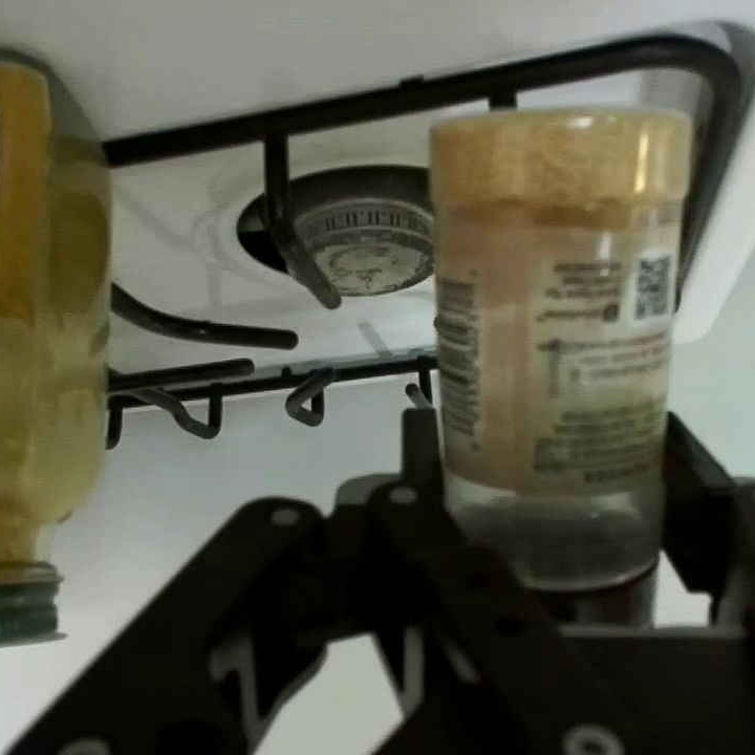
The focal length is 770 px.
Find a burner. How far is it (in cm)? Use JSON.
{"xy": [369, 246], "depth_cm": 28.0}
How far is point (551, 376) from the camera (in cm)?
12.4
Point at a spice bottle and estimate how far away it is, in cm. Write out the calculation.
Location: (558, 346)
Opposite edges: (561, 108), (561, 590)
Apparent size = 590 - 108 = 482 px
Physical size ~ 7.8 cm
Distance = focal length * physical size / apparent size = 770 * 7.8 / 482 = 12.5 cm
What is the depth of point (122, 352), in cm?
31.8
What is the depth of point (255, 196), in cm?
26.2
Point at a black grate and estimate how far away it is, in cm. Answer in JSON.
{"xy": [390, 101], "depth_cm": 17.8}
